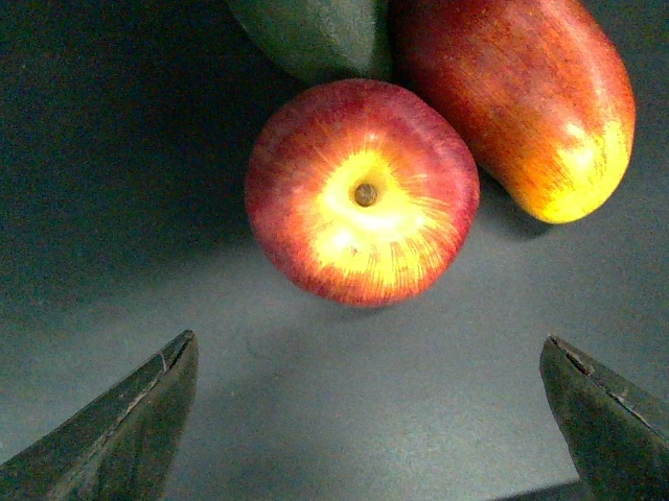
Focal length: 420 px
- What's the z-distance of the green fruit from the camera? A rough figure will do.
- 155 mm.
- Locate the apple with one point.
- (363, 192)
